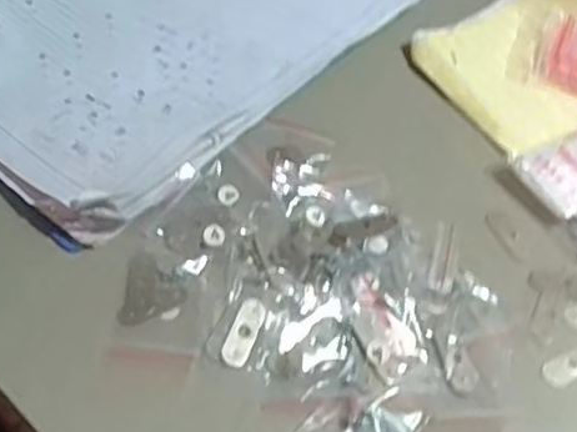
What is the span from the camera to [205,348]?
334mm

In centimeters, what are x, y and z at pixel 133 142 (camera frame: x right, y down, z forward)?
(-7.6, -3.6, 37.0)

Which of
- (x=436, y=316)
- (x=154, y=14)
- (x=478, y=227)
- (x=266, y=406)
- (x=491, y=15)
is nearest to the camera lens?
(x=266, y=406)

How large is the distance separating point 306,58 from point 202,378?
197 millimetres

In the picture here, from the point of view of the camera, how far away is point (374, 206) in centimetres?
38.0

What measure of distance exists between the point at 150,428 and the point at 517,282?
0.19m

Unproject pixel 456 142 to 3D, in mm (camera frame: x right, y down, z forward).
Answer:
(92, -40, 427)

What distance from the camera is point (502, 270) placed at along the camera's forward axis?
384mm

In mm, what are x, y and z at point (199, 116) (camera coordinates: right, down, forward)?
(-45, -50, 385)

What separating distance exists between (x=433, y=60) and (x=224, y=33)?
0.407 feet

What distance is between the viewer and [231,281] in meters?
0.35

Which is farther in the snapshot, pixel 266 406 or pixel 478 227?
pixel 478 227

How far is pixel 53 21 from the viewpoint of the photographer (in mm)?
425

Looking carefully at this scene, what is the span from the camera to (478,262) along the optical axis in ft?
1.26

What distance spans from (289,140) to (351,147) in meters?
0.03

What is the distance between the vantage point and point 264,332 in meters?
0.34

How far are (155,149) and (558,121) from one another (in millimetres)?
233

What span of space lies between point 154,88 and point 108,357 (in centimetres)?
14.9

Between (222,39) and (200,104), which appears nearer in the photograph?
(200,104)

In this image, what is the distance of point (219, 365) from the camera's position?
33.2 centimetres

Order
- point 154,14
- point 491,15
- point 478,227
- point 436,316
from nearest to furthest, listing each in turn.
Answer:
1. point 436,316
2. point 478,227
3. point 154,14
4. point 491,15

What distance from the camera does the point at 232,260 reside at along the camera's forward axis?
1.179ft
